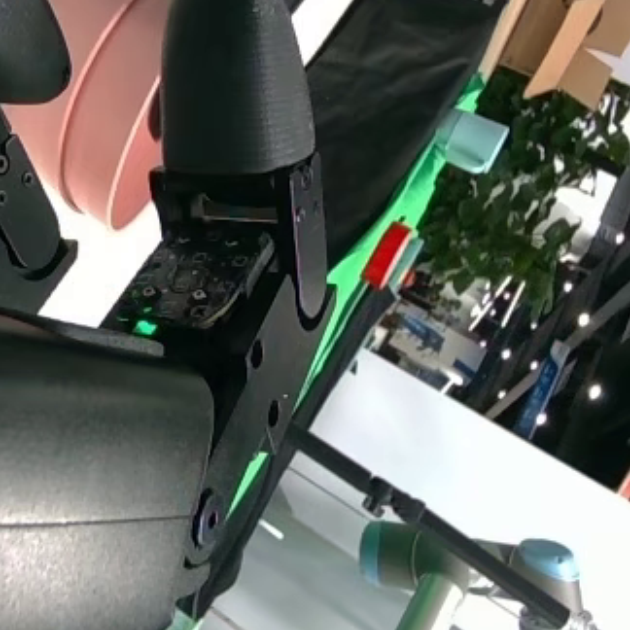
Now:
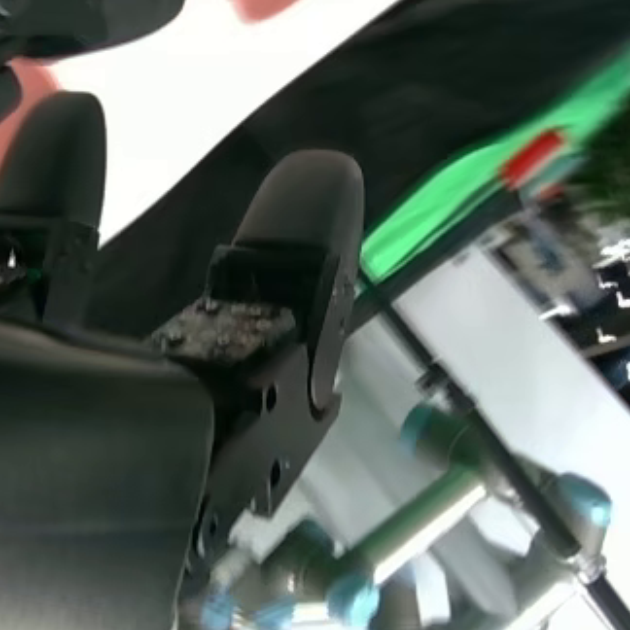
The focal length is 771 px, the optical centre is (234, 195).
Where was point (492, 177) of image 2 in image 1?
[358, 282]
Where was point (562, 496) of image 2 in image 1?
[529, 565]
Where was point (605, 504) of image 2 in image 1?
[568, 556]
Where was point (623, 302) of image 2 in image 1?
[503, 354]
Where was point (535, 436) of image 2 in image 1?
[478, 511]
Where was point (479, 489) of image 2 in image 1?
[454, 590]
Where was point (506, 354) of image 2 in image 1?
[426, 443]
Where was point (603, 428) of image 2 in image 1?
[537, 481]
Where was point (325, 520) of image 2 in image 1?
out of view
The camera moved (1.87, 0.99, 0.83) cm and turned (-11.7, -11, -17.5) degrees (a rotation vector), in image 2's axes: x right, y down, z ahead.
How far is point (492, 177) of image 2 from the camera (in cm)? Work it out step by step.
Same point in image 1: (358, 282)
Lens distortion: small
Without the rotation = (358, 282) rotated by (11.7, 11, 17.5) degrees = (504, 184)
Shift in x = 504 − 492 = 12 px
Pixels from centre = 504 − 234 = 270 px
Depth = (focal length × move right − pixels from centre × move ahead) ÷ shift = (771 × 1.87 − 270 × 0.83) ÷ 12 = (1441.77 − 224.1) ÷ 12 = 1217.67 ÷ 12 = 101.5 cm
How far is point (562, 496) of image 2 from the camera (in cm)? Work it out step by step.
Same point in image 1: (529, 565)
Lens distortion: small
Without the rotation = (529, 565) rotated by (11.7, 11, 17.5) degrees = (571, 500)
Shift in x = 571 − 562 = 9 px, too small to triangulate
Depth by eye ≈ 177.2 cm
